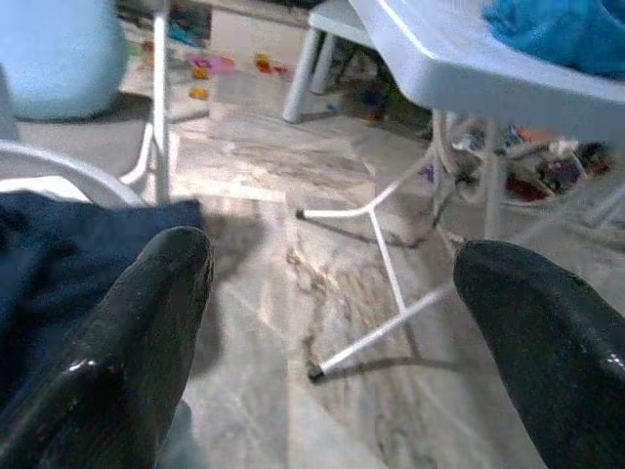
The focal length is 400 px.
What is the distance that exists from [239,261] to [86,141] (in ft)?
1.70

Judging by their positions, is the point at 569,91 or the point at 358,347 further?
the point at 358,347

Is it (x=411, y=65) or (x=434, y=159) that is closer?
(x=411, y=65)

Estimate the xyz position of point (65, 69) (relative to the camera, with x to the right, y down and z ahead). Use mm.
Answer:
(-414, -275, 652)

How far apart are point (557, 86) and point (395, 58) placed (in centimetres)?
15.5

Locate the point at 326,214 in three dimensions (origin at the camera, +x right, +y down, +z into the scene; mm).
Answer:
(34, -66, 1248)

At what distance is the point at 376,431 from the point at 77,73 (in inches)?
34.82

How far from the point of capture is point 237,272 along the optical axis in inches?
41.68

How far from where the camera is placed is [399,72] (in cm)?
39.2

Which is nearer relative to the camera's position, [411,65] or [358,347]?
[411,65]

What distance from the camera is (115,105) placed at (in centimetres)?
76.3

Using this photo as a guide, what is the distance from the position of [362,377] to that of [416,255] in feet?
1.64

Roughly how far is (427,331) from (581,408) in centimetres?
106.7

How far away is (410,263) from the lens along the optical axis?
49.24 inches

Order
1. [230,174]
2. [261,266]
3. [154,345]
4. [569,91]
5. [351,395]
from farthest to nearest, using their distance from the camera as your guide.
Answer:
[230,174]
[261,266]
[351,395]
[569,91]
[154,345]

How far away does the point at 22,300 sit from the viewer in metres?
0.21

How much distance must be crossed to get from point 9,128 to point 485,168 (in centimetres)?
70.2

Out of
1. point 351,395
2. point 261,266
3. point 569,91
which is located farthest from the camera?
point 261,266

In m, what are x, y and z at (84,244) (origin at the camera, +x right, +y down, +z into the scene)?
(-0.151, 0.006, 0.257)

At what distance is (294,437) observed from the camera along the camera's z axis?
0.79 metres

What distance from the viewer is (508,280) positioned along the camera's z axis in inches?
3.17

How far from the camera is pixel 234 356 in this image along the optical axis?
885mm

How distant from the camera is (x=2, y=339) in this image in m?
0.19
